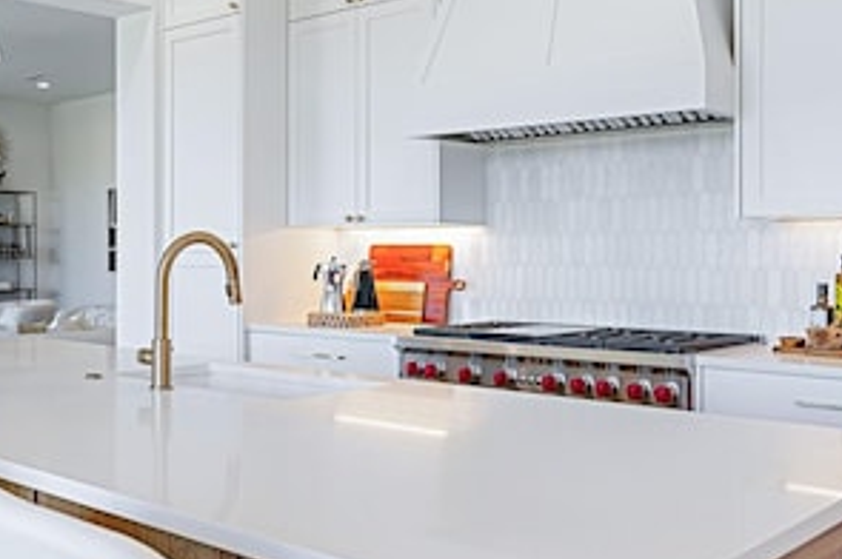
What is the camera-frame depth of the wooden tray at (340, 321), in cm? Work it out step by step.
Opposite edges: (306, 320), (384, 320)
True size parallel to the image plane ≈ 33.1 cm
Size in the image = 384 - 306 = 78 px
Focal length ≈ 1040 px
Distance = focal length × true size / size in the image = 1040 × 33.1 / 78 = 441.3 cm
